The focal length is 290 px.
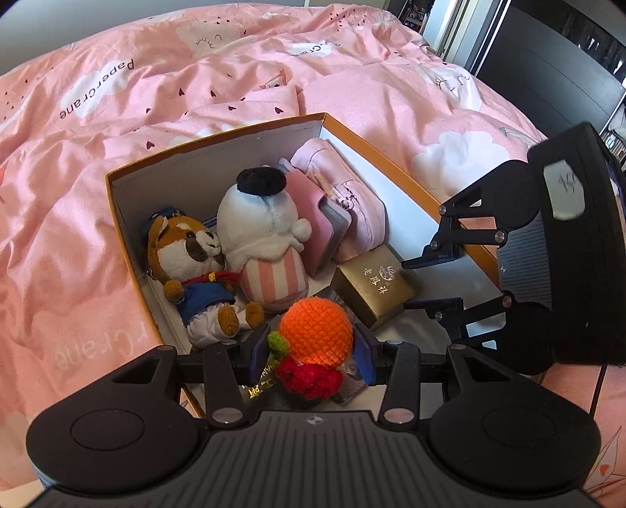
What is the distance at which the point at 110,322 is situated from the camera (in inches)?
7.71

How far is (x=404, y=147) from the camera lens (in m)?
0.313

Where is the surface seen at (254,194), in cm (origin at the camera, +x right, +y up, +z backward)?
(-4.3, 4.9, -19.9)

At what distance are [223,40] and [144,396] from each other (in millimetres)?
739

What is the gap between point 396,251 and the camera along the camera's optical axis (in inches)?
10.71

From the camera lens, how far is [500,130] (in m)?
0.285

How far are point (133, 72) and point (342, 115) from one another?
36.2 centimetres

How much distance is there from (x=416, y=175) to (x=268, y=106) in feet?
0.689

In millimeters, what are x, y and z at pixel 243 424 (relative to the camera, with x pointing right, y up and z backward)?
(-17, -37, -59)

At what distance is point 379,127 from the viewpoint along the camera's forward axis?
12.28 inches

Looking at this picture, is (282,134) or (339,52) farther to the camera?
(339,52)

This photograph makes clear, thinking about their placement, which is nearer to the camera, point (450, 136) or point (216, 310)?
point (216, 310)

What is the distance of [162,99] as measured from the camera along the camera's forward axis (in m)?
0.333

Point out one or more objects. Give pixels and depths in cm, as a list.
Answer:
- gold box [372, 285]: 23.7 cm
- brown dog plush [188, 270]: 19.5 cm
- black cap [261, 181]: 19.7 cm
- pink wallet [325, 223]: 22.7 cm
- orange-rimmed box [221, 138]: 20.2 cm
- red tassel [309, 380]: 12.8 cm

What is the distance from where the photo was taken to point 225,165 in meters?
0.223

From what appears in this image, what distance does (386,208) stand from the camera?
257 millimetres

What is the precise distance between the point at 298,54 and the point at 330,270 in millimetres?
529

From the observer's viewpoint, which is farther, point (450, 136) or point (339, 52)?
point (339, 52)
